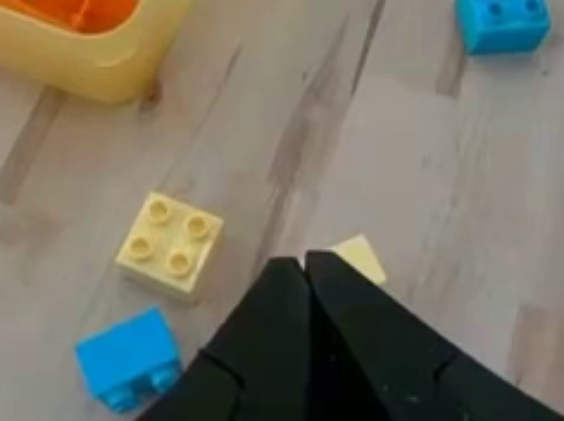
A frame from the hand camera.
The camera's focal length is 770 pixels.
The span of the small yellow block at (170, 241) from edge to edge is 1.2 in.
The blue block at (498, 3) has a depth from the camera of 13.2 in.
